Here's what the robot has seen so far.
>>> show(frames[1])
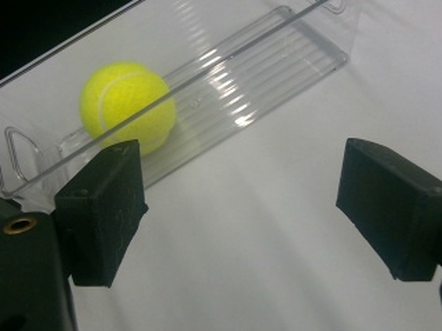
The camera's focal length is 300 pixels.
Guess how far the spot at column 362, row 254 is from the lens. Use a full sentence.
Along the camera's viewing axis, the spot at column 362, row 254 is 17.9 cm out.
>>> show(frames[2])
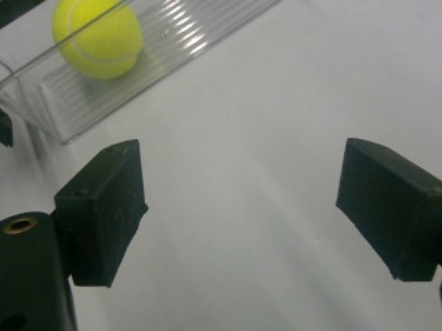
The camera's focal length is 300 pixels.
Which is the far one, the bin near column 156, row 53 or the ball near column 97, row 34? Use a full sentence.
When the bin near column 156, row 53 and the ball near column 97, row 34 are compared by camera distance, the farther is the bin.
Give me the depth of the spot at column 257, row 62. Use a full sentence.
Measured from the camera, the spot at column 257, row 62 is 24.1 cm away.
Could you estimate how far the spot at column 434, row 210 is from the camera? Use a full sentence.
The spot at column 434, row 210 sits 6.9 cm from the camera.
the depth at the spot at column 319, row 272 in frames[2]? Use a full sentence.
The distance from the camera to the spot at column 319, row 272 in frames[2] is 16.4 cm.
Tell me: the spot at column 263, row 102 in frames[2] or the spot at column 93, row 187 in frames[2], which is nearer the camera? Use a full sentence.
Looking at the spot at column 263, row 102 in frames[2] and the spot at column 93, row 187 in frames[2], what sits nearer the lens is the spot at column 93, row 187 in frames[2].
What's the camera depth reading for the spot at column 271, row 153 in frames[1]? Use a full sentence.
The z-distance from the camera to the spot at column 271, row 153 in frames[1] is 22.3 cm.
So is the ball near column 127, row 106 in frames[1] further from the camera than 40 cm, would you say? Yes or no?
no
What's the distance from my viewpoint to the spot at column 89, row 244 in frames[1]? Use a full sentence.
The range from the camera to the spot at column 89, row 244 in frames[1] is 7.1 cm.
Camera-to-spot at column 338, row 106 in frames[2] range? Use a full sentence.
The spot at column 338, row 106 in frames[2] is at a depth of 20.6 cm.
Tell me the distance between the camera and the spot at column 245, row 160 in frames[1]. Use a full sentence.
The spot at column 245, row 160 in frames[1] is at a depth of 22.6 cm.
